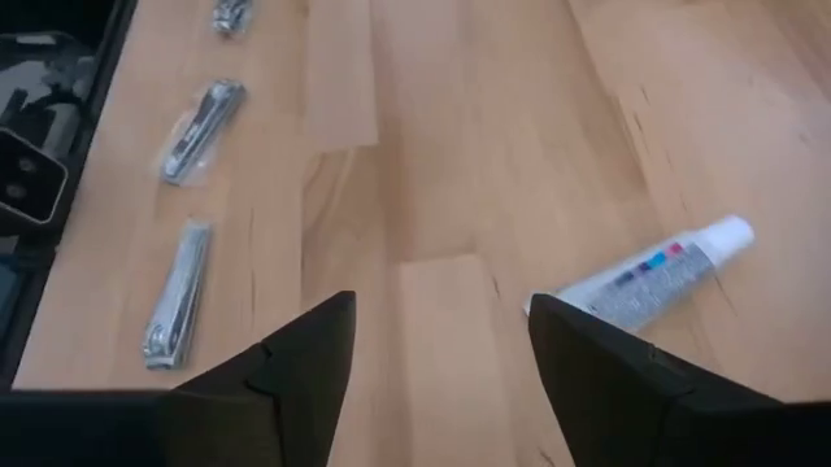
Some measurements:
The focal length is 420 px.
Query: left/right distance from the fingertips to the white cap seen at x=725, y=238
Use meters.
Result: Right 0.125 meters
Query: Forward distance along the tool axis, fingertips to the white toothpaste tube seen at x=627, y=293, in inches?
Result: 2.5 inches
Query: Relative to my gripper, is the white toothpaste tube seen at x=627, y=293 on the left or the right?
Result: Right
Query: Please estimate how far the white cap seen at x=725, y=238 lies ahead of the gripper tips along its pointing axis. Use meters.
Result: 0.074 meters
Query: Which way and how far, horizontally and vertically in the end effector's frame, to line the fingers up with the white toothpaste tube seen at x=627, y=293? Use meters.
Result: Right 0.082 meters and down 0.031 meters
